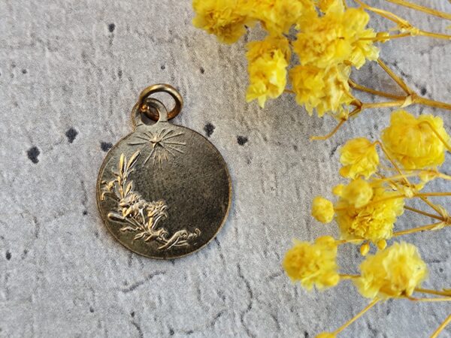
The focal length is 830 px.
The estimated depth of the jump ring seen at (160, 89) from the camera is 11.3 centimetres.
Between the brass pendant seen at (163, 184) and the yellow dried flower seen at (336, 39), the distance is 3.3 centimetres.
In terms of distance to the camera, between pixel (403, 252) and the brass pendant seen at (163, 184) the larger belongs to the brass pendant seen at (163, 184).
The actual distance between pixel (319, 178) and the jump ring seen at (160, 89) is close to 2.6 centimetres.
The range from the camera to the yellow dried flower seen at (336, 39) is 9.6 centimetres.
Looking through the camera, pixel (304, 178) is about 12.0 centimetres away.
